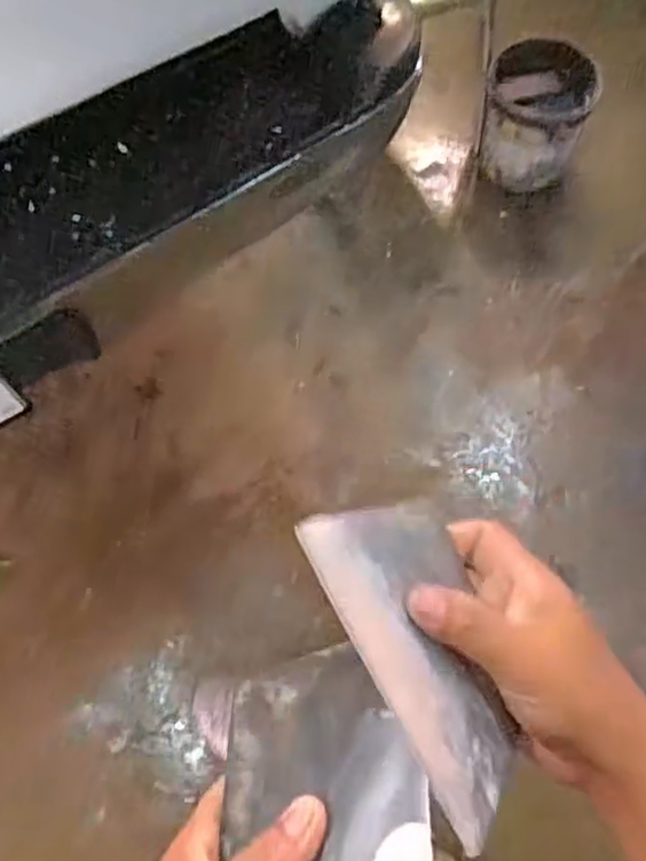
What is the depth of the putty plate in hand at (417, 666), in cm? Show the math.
Endpoints: (311, 515), (481, 855)
True size ≈ 17.2 cm
Apparent size = √((481 - 311)² + (855 - 515)²) = 380 px
Focal length ≈ 780 px
Depth = focal length · true size / apparent size = 780 · 17.2 / 380 = 35.3 cm
